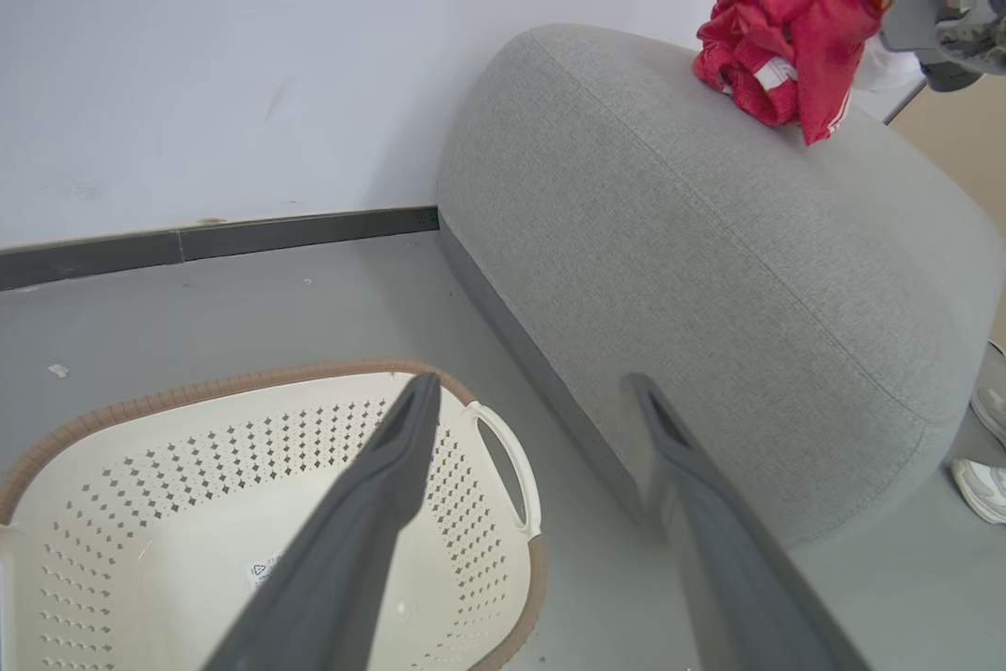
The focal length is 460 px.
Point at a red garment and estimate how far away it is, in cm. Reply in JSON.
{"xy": [782, 56], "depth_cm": 37.8}
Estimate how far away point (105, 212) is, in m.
0.41
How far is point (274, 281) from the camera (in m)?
0.53
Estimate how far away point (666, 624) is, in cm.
47.1
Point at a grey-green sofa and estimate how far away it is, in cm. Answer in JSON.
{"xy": [716, 242], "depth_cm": 34.5}
